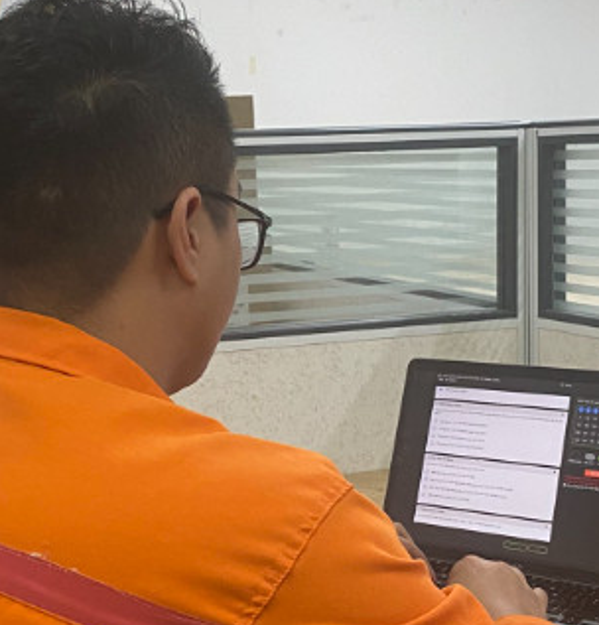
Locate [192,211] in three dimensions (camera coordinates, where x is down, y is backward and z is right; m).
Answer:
(-0.07, -1.02, -0.07)

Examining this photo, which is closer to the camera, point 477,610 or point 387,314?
point 477,610

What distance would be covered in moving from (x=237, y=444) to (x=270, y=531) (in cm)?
7

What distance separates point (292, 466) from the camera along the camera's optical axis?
2.81ft

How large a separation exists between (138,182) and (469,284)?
1.24 metres

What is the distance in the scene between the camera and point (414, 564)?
0.89 m

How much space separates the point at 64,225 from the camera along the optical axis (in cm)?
99

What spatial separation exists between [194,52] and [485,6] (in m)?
4.83

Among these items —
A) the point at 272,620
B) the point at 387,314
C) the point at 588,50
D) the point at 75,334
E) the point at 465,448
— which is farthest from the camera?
the point at 588,50

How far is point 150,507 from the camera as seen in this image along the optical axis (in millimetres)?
824

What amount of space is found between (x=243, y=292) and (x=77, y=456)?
3.92ft

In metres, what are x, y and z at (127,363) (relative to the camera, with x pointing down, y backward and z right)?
(0.03, -0.97, -0.11)

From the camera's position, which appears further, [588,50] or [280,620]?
[588,50]

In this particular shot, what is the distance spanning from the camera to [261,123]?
5.38m

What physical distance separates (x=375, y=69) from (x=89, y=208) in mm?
4663

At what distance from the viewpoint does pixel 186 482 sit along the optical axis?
834 millimetres

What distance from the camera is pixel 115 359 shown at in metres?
0.96

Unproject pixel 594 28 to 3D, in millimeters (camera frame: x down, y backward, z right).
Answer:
(-1117, -5959, 1165)

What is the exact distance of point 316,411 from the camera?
2.07m

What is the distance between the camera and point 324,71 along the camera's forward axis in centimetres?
550

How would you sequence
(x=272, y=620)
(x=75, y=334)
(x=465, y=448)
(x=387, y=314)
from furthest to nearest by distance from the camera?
1. (x=387, y=314)
2. (x=465, y=448)
3. (x=75, y=334)
4. (x=272, y=620)

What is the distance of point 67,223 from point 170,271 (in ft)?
0.26

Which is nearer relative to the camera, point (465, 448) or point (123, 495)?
point (123, 495)
